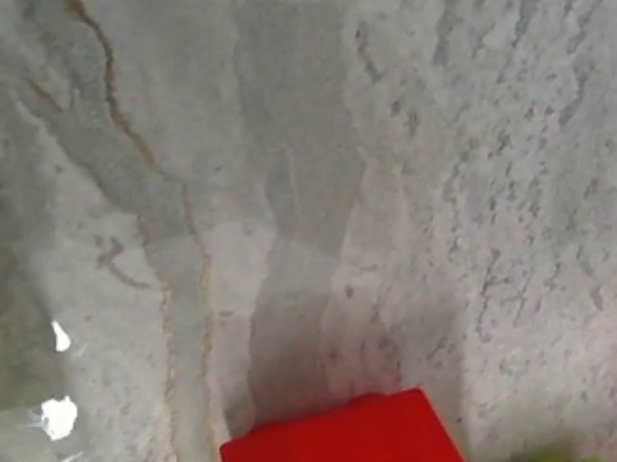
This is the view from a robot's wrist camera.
**Guess how far point (34, 44) is from the lens. Measure in centimetres.**
approx. 7.9 cm

**What's the range from the camera to point (334, 168), in centimetres?**
approx. 9.5 cm

**What is the true 3D distance from point (449, 245) to point (334, 168), in centimetres?**
approx. 2.2 cm

**What's the z-distance of point (141, 190) from the camera, in centimetres?**
approx. 9.0 cm

**Depth reading at point (272, 113), in centimetres?**
approx. 8.9 cm

**Distance of point (272, 113) relative to point (302, 314), in centimetres?**
approx. 3.0 cm

**How far back from the lens is point (362, 138), in centimetres?**
approx. 9.4 cm

